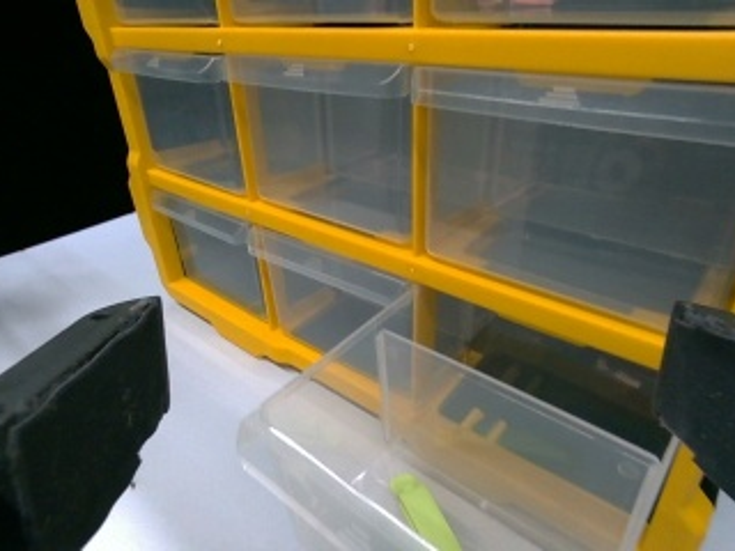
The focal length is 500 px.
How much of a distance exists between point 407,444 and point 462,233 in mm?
109

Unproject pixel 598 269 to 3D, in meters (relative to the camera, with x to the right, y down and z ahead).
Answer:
(0.083, -0.002, 0.180)

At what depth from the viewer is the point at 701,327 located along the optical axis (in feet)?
0.26

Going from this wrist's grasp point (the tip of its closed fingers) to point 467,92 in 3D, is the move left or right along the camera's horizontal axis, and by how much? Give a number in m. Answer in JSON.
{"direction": "right", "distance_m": 0.027}

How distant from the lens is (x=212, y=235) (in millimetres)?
359

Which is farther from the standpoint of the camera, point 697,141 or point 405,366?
point 405,366

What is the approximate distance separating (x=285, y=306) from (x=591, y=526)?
8.25 inches

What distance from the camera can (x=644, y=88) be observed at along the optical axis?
5.49 inches

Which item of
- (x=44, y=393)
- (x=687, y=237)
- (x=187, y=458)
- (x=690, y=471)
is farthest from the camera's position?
(x=187, y=458)

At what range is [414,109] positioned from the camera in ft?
0.65

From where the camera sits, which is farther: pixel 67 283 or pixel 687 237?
pixel 67 283

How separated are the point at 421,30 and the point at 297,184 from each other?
0.375 ft

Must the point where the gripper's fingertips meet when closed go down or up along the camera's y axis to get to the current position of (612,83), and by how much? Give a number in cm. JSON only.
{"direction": "up", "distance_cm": 6.2}

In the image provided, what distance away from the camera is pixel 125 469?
3.07 inches

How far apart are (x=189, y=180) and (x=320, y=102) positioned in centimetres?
14.9

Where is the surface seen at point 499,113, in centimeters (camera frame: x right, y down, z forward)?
(4.4, -5.4, 16.6)

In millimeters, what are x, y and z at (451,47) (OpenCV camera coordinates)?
(29, -80, 174)

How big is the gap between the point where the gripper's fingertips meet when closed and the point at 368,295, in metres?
0.14

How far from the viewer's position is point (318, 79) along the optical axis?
0.21 meters

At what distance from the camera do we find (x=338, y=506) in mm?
149

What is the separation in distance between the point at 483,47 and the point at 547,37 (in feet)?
0.07

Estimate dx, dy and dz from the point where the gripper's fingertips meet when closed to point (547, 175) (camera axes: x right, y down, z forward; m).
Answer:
(0.057, -0.042, 0.066)

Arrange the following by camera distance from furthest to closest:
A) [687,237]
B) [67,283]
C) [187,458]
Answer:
[67,283], [187,458], [687,237]

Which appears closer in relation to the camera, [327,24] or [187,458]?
[327,24]

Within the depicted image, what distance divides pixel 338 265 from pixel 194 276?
18.9cm

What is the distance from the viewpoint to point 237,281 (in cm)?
35.8

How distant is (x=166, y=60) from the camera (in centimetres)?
28.6
